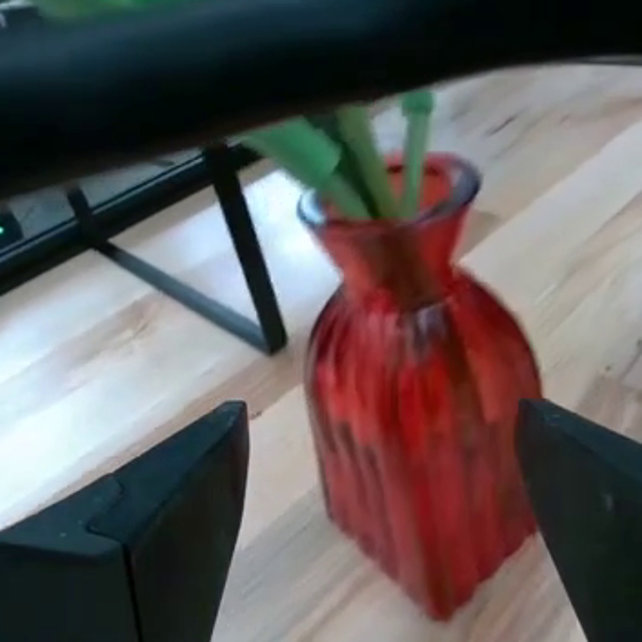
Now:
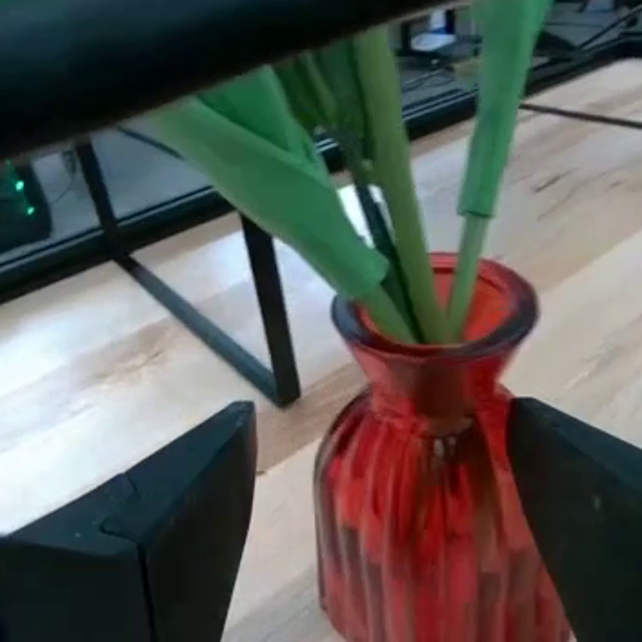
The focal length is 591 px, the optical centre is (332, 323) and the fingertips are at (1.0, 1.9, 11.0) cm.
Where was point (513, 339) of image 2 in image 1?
[463, 207]
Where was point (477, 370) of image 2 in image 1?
[435, 239]
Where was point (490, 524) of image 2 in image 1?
[468, 400]
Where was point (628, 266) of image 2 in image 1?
[585, 188]
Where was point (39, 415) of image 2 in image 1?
[35, 398]
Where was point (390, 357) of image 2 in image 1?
[355, 235]
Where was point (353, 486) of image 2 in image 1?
[339, 383]
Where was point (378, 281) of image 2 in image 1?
[332, 167]
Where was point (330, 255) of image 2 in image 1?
[290, 142]
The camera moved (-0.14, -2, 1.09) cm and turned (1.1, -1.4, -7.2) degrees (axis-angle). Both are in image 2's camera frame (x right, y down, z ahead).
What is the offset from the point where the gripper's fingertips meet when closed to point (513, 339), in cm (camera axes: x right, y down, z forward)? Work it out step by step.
Match in image 1: (463, 207)
Lens distortion: small
Corrected for the turn = (463, 207) rotated by (-1.1, 1.4, 7.2) degrees = (491, 236)
Parallax in y = 236 − 339 = -103 px
Pixels from centre = 236 − 323 = -87 px
Depth = (focal length × move down − pixels from centre × move ahead) / parallax = (591 × (-2) − (-87) × 1.09) / (-103) = (-1182 − (-94.83)) / (-103) = -1087.17 / (-103) = 10.6 cm
Right of the camera = (x − centre x) × depth / focal length = (513 − 332) × 10.6 / 591 = 3.2 cm
Down from the camera = (y − centre y) × depth / focal length = (339 − 323) × 10.6 / 591 = 0.3 cm
Offset = (right, down, depth) − fingertips = (3.2, 0.3, 10.6) − (1.0, 1.9, 11.0) = (2.2, -1.6, -0.4) cm
Between the fingers? maybe
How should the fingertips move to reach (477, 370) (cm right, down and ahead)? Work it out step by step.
Match in image 1: (435, 239)
Lens distortion: small
Corrected for the turn = (435, 239) rotated by (-1.1, 1.4, 7.2) degrees = (459, 265)
Parallax in y = 265 − 370 = -105 px
Pixels from centre = 265 − 323 = -58 px
Depth = (focal length × move down − pixels from centre × move ahead) / parallax = (591 × (-2) − (-58) × 1.09) / (-105) = (-1182 − (-63.22)) / (-105) = -1118.78 / (-105) = 10.7 cm
Right of the camera = (x − centre x) × depth / focal length = (477 − 332) × 10.7 / 591 = 2.6 cm
Down from the camera = (y − centre y) × depth / focal length = (370 − 323) × 10.7 / 591 = 0.9 cm
Offset = (right, down, depth) − fingertips = (2.6, 0.9, 10.7) − (1.0, 1.9, 11.0) = (1.6, -1.0, -0.3) cm
Between the fingers? maybe
